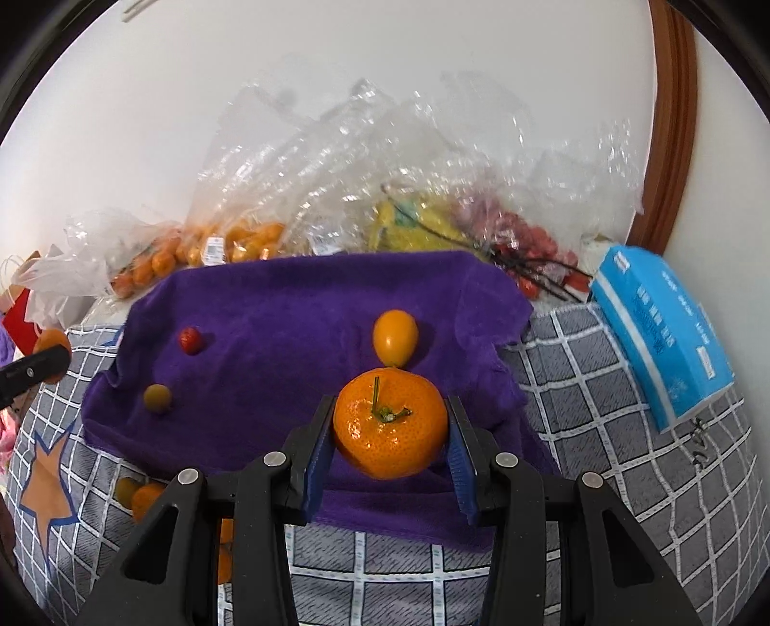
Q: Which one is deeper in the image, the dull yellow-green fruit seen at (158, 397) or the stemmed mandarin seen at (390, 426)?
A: The dull yellow-green fruit.
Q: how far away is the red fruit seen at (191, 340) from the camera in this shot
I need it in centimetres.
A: About 22 cm.
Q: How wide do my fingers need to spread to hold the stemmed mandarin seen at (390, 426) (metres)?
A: About 0.04 m.
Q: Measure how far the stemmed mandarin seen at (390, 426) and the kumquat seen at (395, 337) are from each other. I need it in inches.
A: About 5 in.
